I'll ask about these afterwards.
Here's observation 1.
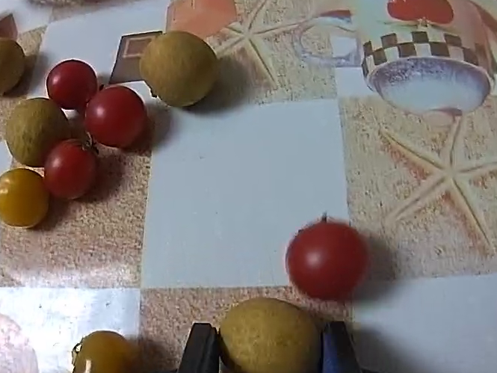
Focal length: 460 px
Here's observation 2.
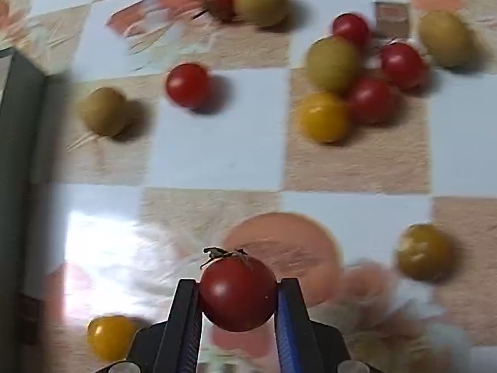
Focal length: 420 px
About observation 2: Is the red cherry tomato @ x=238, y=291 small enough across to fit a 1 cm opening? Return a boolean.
false
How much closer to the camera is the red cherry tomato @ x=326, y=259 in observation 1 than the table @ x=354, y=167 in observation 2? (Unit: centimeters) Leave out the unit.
5.9
